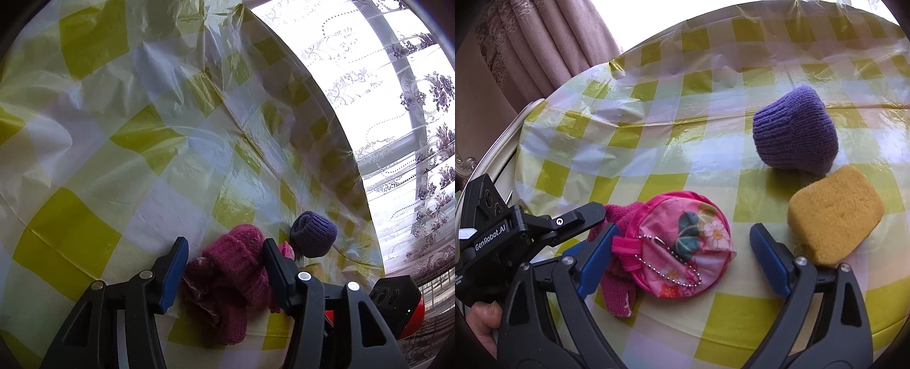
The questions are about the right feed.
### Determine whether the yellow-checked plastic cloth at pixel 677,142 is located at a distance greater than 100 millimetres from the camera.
Yes.

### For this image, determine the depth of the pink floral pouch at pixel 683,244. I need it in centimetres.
9.9 centimetres.

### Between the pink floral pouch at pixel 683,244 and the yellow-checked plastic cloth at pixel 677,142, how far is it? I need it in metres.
0.167 metres.

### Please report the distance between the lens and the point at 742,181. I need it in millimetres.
152 millimetres.

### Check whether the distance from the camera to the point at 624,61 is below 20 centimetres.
No.

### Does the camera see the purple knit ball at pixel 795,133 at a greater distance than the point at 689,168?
No.

